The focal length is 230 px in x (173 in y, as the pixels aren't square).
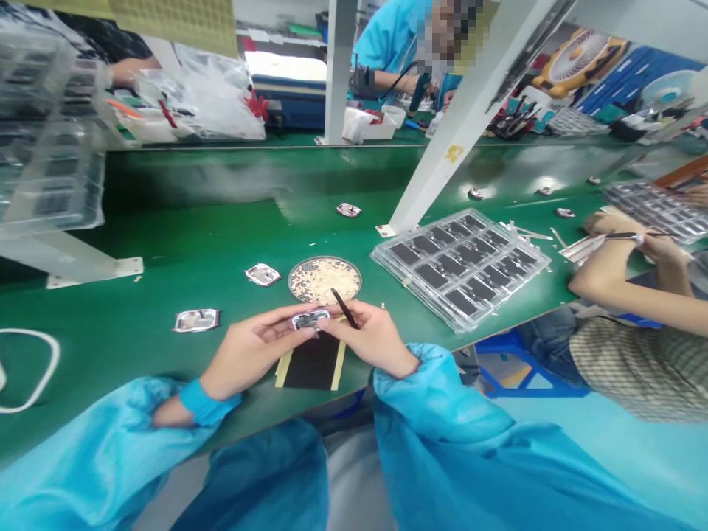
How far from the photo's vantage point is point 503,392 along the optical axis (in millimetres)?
911

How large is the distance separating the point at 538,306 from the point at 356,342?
39.6 cm

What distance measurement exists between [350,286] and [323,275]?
0.166 ft

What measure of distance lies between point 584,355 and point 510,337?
20.3 cm

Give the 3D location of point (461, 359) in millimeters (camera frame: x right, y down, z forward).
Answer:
(398, 459, 827)

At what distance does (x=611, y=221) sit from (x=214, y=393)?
0.854 meters

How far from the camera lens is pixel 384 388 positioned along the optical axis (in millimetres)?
272

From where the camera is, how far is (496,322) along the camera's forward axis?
0.389 metres

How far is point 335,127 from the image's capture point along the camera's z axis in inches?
23.89

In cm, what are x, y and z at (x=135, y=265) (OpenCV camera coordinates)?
(-33.1, 0.0, 36.9)

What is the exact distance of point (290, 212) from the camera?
0.489m

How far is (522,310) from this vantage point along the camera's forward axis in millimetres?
418

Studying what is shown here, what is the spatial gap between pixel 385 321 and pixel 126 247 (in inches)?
18.24

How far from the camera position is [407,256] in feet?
1.376

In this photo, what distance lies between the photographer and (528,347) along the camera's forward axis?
0.667 meters

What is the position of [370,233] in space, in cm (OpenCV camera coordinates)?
(3.5, -8.7, 46.8)

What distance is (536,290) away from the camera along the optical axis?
44.4 cm

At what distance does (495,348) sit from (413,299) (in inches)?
24.92
